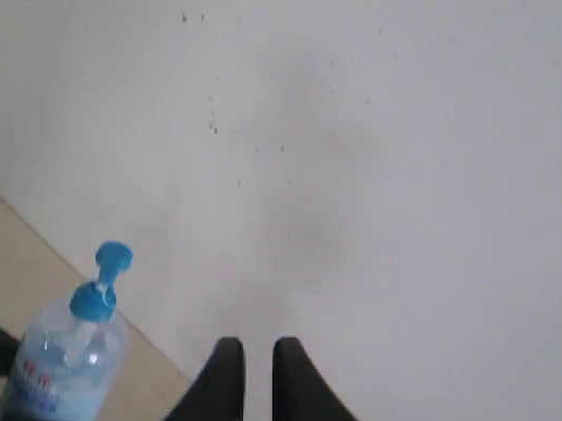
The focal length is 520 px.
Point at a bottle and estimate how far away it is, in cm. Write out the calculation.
Pixel: (74, 346)
Edge pixels: (21, 344), (110, 386)
Span in pixels = sqrt((110 - 21)^2 + (386 - 344)^2) = 98 px
Real span ≈ 8.1 cm
Distance = focal length * real span / span in pixels = 520 * 8.1 / 98 = 43.0 cm
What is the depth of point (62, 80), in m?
0.750
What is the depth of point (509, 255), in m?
0.486
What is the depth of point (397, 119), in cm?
51.7
